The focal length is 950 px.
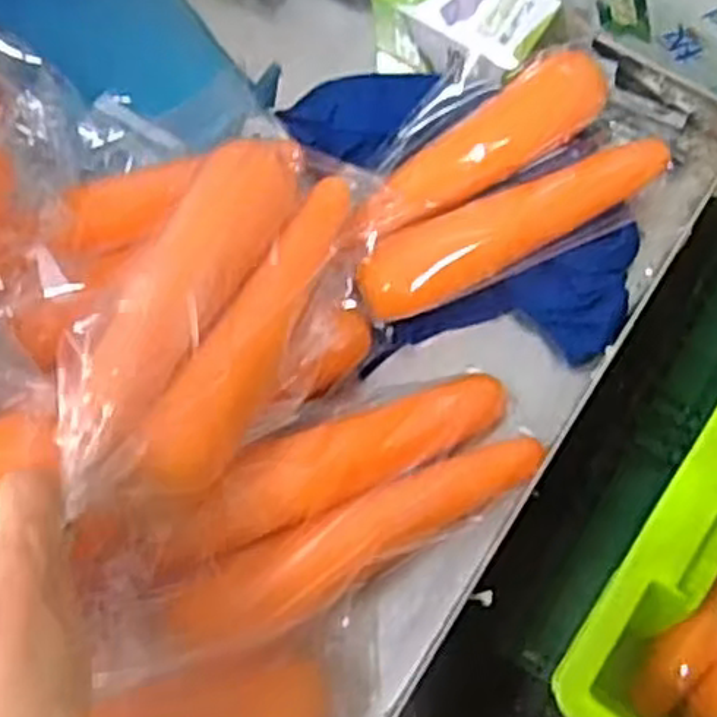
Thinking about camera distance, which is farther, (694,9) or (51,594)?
(694,9)

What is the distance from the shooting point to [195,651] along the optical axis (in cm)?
44.3

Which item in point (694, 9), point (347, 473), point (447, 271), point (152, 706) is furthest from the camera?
point (694, 9)

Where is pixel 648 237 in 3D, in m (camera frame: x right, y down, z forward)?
(0.182, -0.075, 0.578)

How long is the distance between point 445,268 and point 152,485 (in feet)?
0.672

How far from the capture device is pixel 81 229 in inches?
20.01

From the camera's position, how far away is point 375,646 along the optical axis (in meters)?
0.518

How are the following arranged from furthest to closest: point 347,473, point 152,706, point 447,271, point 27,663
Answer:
1. point 447,271
2. point 347,473
3. point 152,706
4. point 27,663

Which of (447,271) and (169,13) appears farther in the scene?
(169,13)

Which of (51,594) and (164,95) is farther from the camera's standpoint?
(164,95)

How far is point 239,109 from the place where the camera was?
1.919 feet

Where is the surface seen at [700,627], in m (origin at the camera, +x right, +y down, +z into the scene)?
(0.219, 0.172, 0.602)

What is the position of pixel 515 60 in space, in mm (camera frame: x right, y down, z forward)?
(93, -177, 548)

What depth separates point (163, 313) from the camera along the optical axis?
1.443 ft

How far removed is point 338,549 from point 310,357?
10.2 cm

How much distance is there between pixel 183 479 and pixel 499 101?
282mm

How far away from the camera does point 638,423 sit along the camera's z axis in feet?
2.280

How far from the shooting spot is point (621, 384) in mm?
699

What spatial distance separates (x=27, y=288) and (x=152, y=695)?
202 millimetres

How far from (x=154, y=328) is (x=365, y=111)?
242 mm

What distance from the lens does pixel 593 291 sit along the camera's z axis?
0.562 metres

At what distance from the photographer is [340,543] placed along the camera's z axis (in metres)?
0.466

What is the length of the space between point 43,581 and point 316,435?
0.567ft
